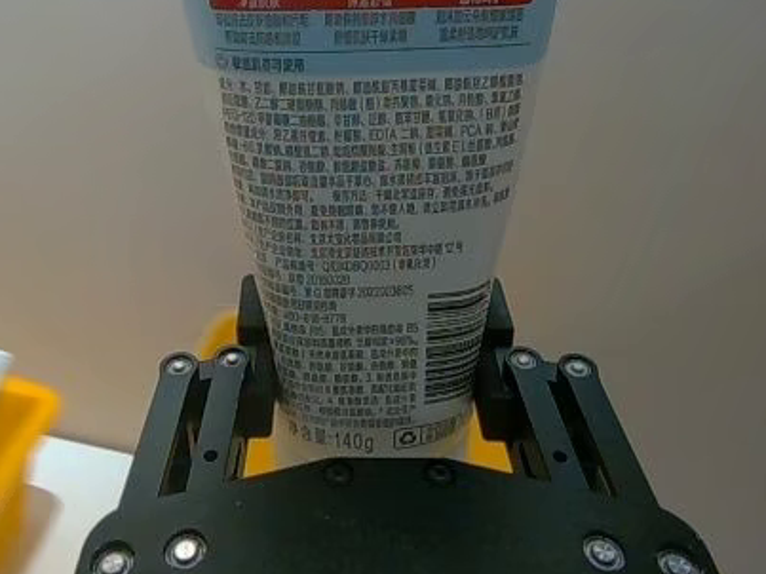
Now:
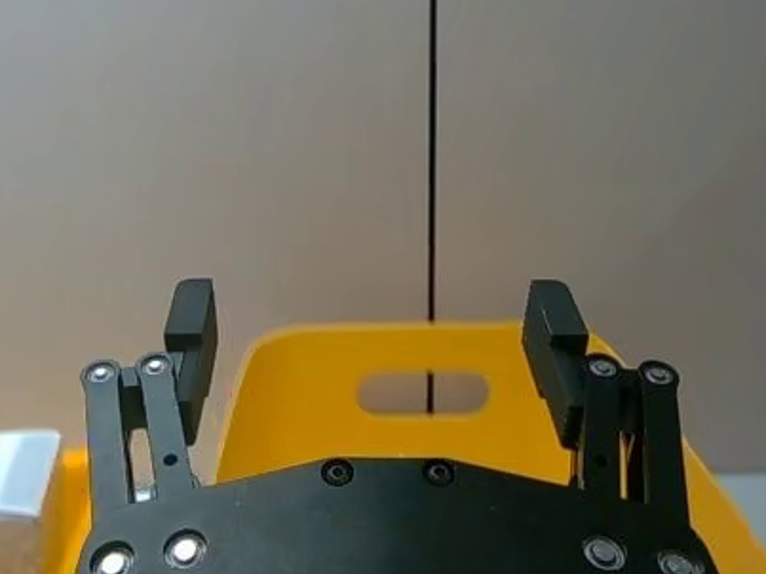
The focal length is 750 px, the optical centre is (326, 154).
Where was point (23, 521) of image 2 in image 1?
out of view
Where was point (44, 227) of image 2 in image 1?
[44, 145]
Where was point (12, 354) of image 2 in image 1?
out of view
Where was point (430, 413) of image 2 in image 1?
hidden
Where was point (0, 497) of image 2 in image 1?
out of view
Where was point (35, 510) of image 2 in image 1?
out of view
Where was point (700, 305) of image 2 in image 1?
[673, 393]
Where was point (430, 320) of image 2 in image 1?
hidden
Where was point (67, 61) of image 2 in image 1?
out of view
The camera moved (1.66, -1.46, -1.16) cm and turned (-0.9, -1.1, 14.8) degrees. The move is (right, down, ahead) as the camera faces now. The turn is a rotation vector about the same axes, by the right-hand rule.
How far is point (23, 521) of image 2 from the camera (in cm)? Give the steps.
Same point in image 1: out of view, so can't triangulate
Estimated depth ≈ 31.0 cm
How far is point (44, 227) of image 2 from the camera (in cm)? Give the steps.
Same point in image 1: (44, 145)
Lens distortion: small
Corrected for the turn = (44, 145) rotated by (0.9, 1.1, -14.8) degrees = (66, 203)
Shift in y = 203 − 227 = -24 px
Pixels from centre = 203 − 154 = 49 px
Depth = (focal length × move down − pixels from centre × move ahead) / shift = (750 × (-1.46) − 49 × (-1.16)) / (-24) = (-1095 − (-56.84)) / (-24) = -1038.16 / (-24) = 43.3 cm
